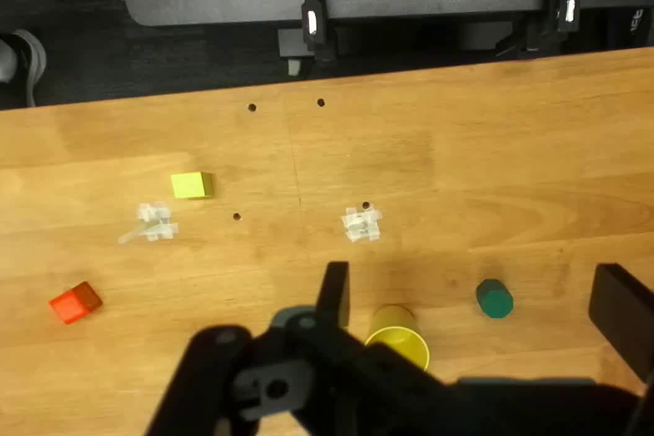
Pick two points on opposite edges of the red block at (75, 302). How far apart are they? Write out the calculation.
Physical size ≈ 3.6 cm
Edge pixels: (68, 290), (83, 316)
Size in pixels = √((83 − 68)² + (316 − 290)²) = 30 px
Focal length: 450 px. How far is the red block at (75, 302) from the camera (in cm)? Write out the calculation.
Depth = focal length × physical size / size in pixels = 450 × 3.6 / 30 = 54.0 cm
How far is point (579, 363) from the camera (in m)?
0.615
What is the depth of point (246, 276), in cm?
57.9
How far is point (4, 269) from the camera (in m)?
0.573
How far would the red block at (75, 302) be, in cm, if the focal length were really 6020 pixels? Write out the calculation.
Depth = focal length × physical size / size in pixels = 6020 × 3.6 / 30 = 722.4 cm
